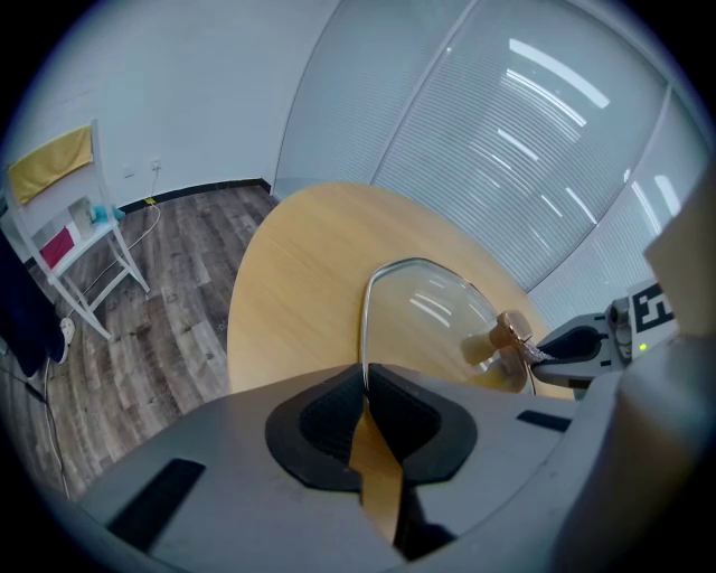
Using depth, how far is the spot at pixel (x=229, y=323) from the spot at pixel (x=358, y=210)?
Answer:
28.5 centimetres
Which one is more distant from the lens: the spot at pixel (x=229, y=240) or the spot at pixel (x=368, y=294)?
Answer:
The spot at pixel (x=229, y=240)
What distance separates the spot at pixel (x=229, y=240) from the spot at pixel (x=427, y=255)?
Answer:
127.2 centimetres
how much behind the spot at pixel (x=497, y=344) is the spot at pixel (x=358, y=210)
Answer:
16.9 centimetres
